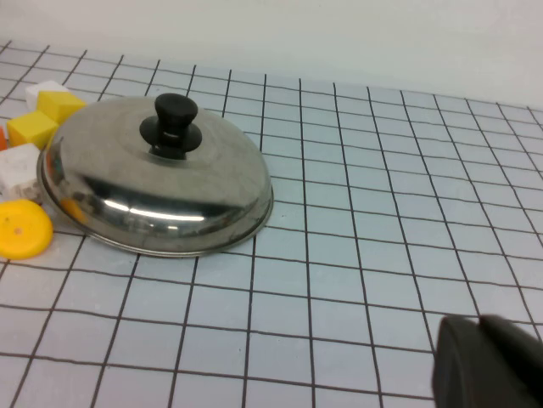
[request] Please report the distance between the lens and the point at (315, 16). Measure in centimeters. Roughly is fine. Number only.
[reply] 69
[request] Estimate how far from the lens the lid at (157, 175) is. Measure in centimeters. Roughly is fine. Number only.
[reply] 43
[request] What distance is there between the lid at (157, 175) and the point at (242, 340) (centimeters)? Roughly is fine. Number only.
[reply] 15
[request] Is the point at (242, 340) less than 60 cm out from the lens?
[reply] Yes.
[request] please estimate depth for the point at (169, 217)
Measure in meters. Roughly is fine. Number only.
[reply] 0.42
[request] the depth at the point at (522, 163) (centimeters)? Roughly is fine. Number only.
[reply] 66
